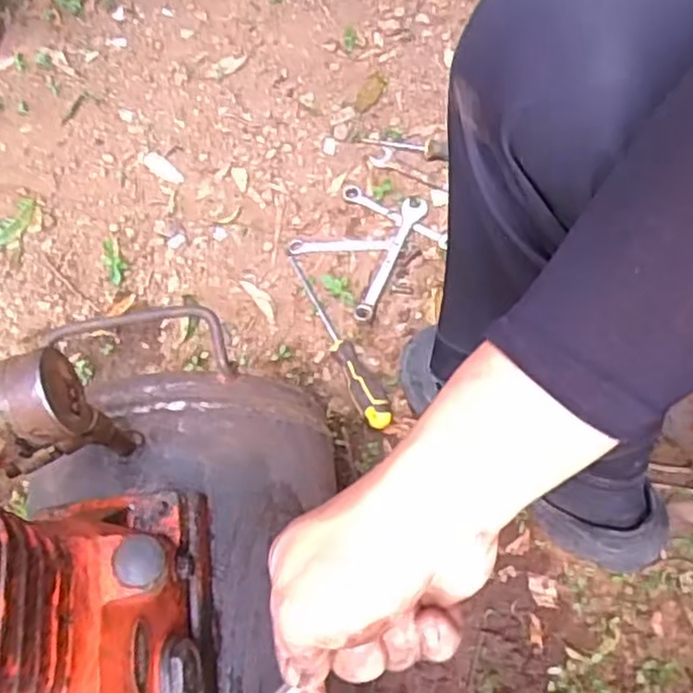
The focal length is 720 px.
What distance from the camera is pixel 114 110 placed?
917 millimetres

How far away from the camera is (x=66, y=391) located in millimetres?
384

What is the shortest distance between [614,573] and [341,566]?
1.604ft

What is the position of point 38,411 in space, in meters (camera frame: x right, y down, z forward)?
(-0.154, 0.033, 0.356)

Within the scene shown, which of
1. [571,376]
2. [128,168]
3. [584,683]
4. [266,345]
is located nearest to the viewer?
[571,376]

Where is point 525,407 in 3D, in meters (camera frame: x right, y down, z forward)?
(0.069, 0.024, 0.278)

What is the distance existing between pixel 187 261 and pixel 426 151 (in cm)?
31.7

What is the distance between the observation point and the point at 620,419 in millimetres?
263

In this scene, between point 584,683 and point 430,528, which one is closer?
point 430,528

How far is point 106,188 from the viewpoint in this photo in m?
0.883

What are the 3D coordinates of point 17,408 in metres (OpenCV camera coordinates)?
(-0.163, 0.031, 0.353)

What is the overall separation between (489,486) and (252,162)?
69.0 cm

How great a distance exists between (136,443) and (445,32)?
27.93 inches

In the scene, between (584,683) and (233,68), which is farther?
(233,68)

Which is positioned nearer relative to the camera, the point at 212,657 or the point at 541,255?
the point at 541,255

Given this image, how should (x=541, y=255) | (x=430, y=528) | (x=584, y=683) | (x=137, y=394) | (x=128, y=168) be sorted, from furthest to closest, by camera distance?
(x=128, y=168) > (x=584, y=683) > (x=137, y=394) > (x=541, y=255) > (x=430, y=528)

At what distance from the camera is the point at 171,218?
86.5 cm

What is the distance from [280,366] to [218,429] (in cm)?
30.4

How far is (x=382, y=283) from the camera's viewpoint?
819mm

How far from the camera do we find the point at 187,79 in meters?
0.926

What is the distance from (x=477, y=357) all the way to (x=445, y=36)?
0.771 metres

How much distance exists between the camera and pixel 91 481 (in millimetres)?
467

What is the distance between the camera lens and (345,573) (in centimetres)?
27.9
